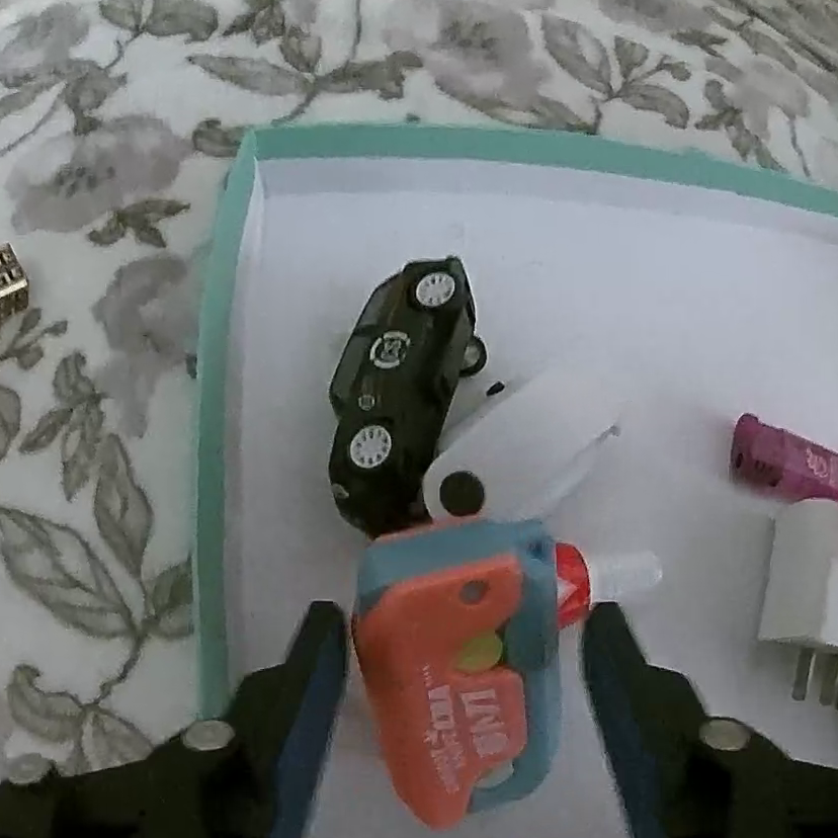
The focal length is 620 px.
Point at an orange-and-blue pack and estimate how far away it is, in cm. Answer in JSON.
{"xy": [453, 602], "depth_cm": 10.7}
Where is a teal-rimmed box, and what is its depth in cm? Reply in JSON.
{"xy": [290, 141], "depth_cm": 16.7}
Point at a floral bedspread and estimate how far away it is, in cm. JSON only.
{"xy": [206, 17], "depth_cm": 21.2}
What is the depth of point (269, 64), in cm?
20.8
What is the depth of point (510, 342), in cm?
18.5
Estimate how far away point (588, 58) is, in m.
0.233
